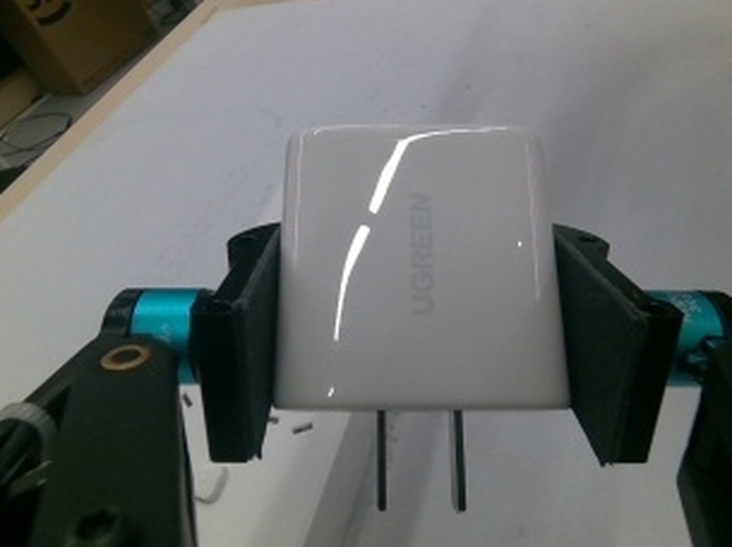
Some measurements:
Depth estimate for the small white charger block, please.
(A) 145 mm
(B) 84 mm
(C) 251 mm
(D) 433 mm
(B)
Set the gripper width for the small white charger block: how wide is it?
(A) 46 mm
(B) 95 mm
(A)
